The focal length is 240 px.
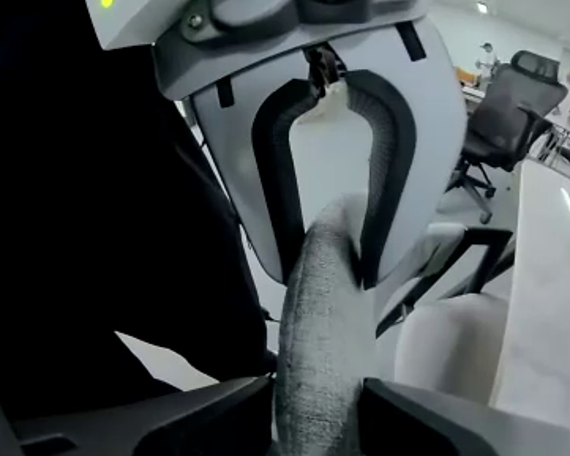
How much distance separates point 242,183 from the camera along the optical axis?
0.325 ft

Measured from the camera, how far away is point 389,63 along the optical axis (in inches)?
2.81

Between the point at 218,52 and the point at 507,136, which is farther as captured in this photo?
the point at 507,136

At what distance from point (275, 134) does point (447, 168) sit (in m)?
0.068

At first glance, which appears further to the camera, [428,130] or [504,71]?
[504,71]

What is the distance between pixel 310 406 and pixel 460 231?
0.406 m

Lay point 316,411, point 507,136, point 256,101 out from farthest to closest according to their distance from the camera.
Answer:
1. point 507,136
2. point 256,101
3. point 316,411

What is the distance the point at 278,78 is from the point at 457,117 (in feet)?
0.217

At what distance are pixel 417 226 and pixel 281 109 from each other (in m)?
0.071

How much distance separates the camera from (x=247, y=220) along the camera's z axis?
4.19 inches

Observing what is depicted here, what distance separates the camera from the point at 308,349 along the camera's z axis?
0.081m

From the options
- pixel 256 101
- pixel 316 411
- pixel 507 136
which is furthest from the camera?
pixel 507 136

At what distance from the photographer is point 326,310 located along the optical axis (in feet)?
0.300

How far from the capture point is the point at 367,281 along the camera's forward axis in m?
0.105

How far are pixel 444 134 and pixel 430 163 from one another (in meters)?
0.012

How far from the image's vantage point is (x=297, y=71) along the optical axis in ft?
0.268

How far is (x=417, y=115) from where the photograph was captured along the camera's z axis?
7.4cm

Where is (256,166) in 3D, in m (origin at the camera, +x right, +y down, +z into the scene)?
(-0.011, -0.024, 0.095)

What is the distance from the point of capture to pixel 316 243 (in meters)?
0.114

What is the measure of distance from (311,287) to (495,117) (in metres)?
1.899

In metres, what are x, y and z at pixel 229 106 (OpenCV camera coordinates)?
(-0.022, -0.047, 0.089)

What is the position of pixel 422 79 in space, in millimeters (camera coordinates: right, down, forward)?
(45, -54, 70)

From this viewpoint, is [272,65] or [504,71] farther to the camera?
[504,71]
